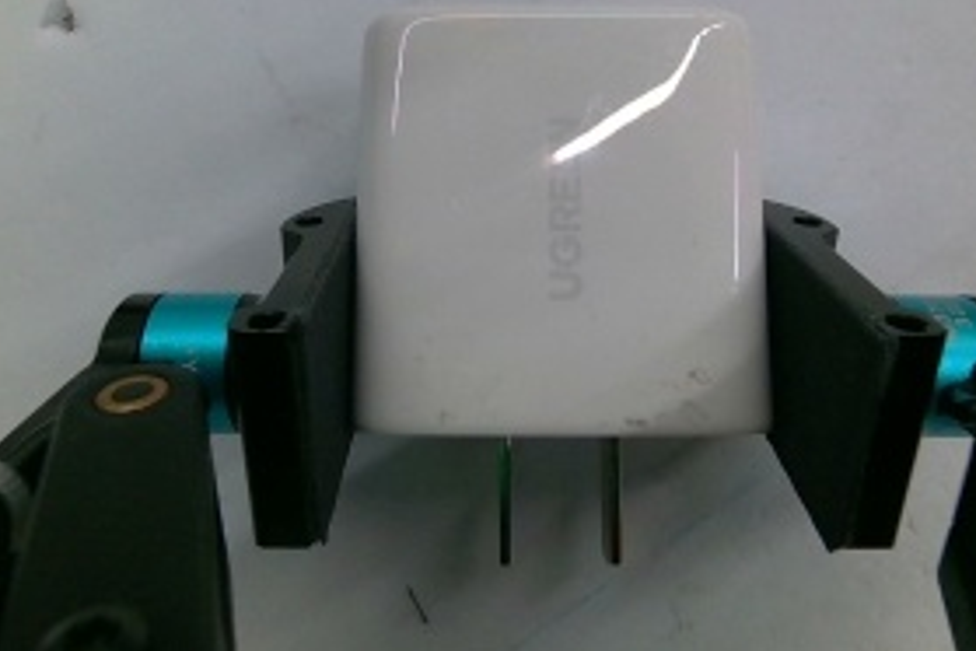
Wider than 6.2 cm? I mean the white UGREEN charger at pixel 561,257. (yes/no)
No
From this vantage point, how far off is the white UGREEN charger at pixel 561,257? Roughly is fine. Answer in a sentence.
It's roughly 7 cm from the lens.
